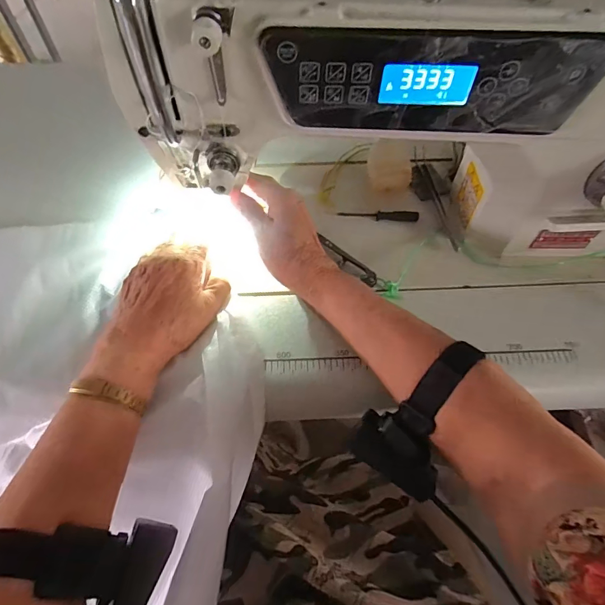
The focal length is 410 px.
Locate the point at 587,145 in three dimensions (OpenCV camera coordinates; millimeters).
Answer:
(204, -112, 294)

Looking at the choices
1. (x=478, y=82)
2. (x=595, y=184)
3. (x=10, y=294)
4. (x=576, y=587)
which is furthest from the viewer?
(x=10, y=294)

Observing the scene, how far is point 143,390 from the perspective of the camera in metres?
0.303

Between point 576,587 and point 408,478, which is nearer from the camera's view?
point 576,587

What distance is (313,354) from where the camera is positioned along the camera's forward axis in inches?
13.85

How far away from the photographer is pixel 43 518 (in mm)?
235

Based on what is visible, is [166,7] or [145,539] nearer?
[166,7]

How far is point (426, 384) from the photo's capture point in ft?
0.923

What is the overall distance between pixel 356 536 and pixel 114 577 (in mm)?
274

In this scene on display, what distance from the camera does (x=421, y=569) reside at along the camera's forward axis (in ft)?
1.401

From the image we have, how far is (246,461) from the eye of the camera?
1.065ft

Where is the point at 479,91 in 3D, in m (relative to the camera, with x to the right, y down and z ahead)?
(0.111, -0.132, 0.258)

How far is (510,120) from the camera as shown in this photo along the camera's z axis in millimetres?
273

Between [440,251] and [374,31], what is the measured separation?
0.221m

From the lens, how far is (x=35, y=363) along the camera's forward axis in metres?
0.341

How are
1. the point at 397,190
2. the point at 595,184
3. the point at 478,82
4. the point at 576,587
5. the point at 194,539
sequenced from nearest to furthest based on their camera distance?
1. the point at 576,587
2. the point at 478,82
3. the point at 194,539
4. the point at 595,184
5. the point at 397,190

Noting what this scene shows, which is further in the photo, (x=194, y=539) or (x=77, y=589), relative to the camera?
(x=194, y=539)

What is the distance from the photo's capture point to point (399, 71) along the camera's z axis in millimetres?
254

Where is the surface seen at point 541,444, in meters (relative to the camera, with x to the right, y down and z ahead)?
(0.138, 0.082, 0.239)

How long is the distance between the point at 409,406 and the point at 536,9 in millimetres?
248

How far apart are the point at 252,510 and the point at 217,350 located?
21.3 centimetres

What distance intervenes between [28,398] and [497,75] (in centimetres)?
41.3

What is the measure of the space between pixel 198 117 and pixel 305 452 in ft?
2.157
